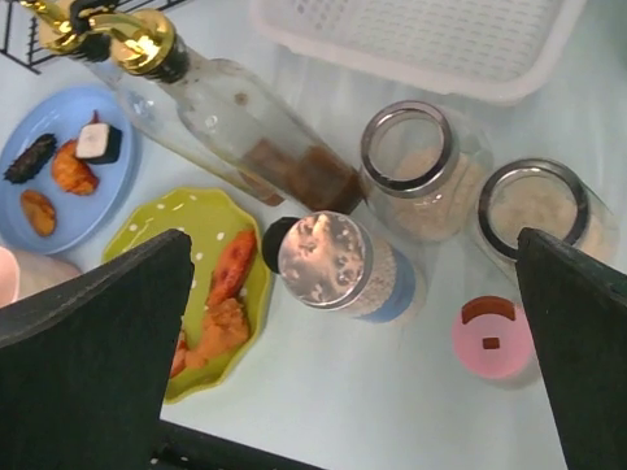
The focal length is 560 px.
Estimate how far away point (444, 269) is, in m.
0.452
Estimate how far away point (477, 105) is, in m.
0.488
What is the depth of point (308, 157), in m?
0.396
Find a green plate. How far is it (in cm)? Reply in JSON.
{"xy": [199, 212], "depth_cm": 54.3}
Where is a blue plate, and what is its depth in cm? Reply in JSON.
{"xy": [65, 109], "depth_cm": 65.5}
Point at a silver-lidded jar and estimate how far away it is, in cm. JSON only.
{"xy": [425, 148], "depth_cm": 38.3}
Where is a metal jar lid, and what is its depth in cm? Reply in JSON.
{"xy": [405, 187], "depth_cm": 37.7}
